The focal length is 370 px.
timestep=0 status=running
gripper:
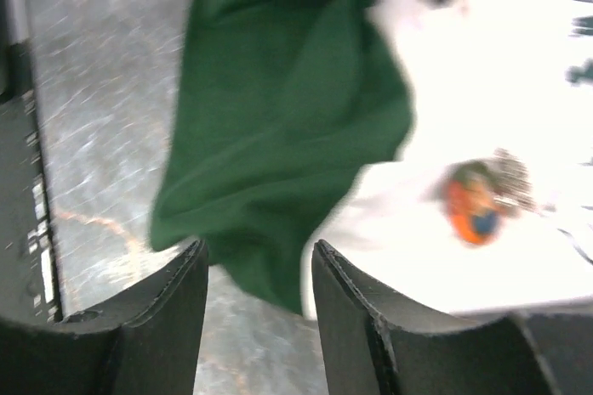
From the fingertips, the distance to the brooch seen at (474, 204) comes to 0.120 meters.
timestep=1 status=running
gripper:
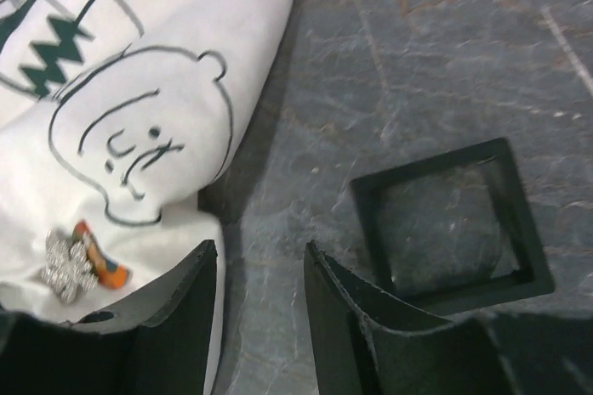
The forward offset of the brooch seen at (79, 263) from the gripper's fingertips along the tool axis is 0.025 meters.
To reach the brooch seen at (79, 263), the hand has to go left.
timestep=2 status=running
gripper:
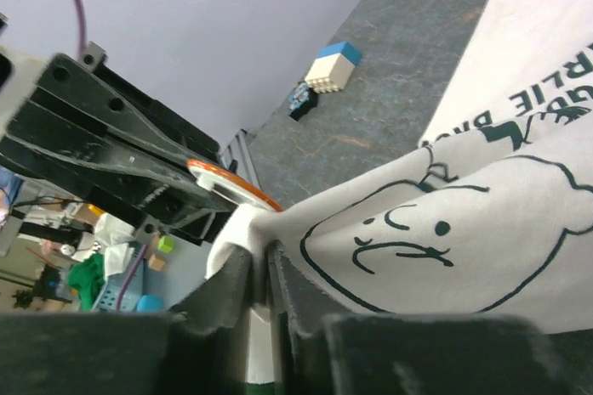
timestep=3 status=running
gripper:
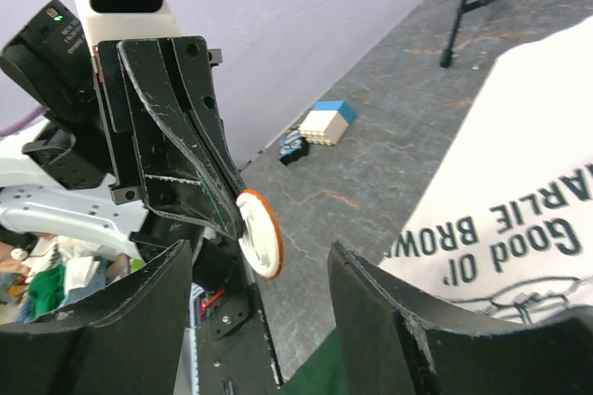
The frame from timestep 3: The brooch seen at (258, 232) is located 0.018 meters from the end effector's fingertips.
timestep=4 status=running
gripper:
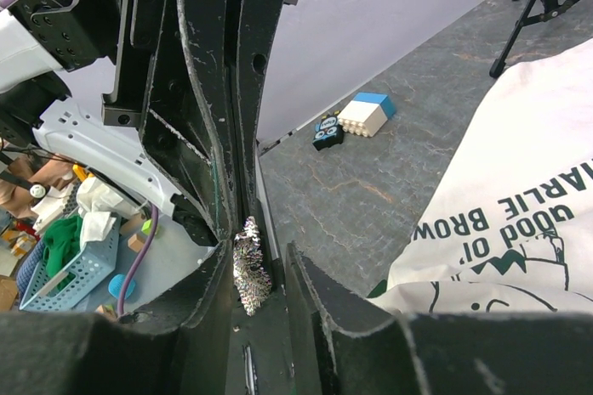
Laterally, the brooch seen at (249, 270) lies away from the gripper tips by 0.004 meters to the left.
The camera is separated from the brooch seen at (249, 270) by 0.147 meters.
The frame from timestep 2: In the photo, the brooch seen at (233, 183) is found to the left of the gripper.
